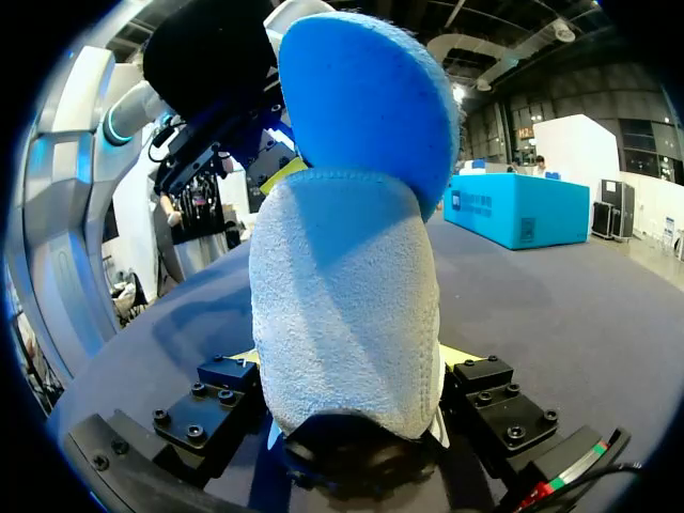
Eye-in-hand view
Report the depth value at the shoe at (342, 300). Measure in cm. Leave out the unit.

5.9

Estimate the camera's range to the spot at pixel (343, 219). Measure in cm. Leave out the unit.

6.1

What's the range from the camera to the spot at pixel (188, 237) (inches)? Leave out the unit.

45.5

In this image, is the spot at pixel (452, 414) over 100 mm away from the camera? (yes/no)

No.

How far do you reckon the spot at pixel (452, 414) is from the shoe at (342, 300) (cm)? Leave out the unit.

6.7

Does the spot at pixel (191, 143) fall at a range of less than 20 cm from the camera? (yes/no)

Yes.

